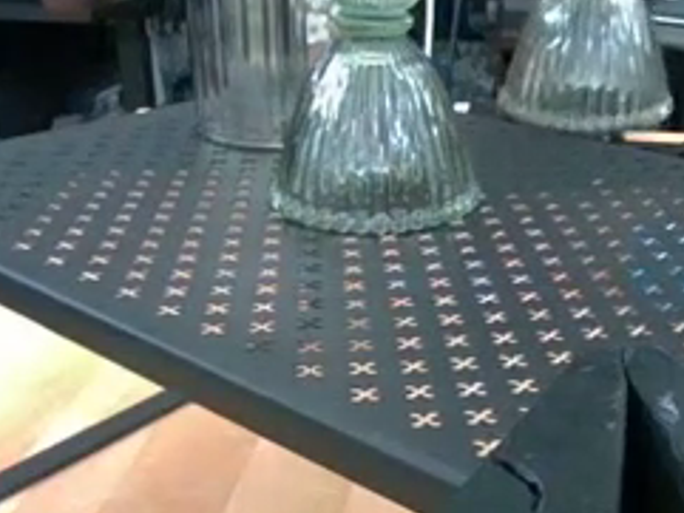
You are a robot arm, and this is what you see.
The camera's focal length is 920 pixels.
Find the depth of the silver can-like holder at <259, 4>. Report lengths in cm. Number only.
35
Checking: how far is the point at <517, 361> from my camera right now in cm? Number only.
20
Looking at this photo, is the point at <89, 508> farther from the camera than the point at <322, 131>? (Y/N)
Y
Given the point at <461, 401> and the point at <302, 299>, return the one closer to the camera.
point at <461, 401>
